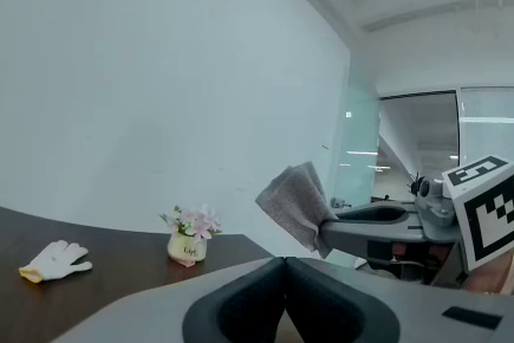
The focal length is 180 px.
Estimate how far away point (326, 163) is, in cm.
140.7
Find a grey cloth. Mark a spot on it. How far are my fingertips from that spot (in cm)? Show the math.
Where the fingertips would meet: pixel (297, 254), depth ≈ 11.0 cm
Grey cloth: pixel (294, 200), depth ≈ 17.6 cm
Ahead = object depth - fingertip depth = 17.6 - 11.0 = 6.6 cm
Right of the fingertips ≈ 0.2 cm
Down from the fingertips ≈ -2.5 cm
Straight-line distance = √(ahead² + right² + down²) = √(6.6² + 0.2² + (-2.5)²) = 7.1 cm
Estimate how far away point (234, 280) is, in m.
0.078
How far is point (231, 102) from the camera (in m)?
0.836
